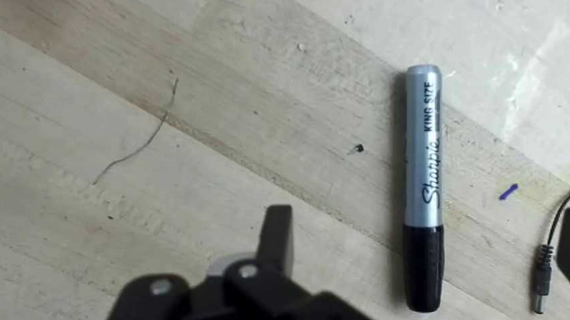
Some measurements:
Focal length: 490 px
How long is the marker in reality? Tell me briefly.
It's 0.140 m long.
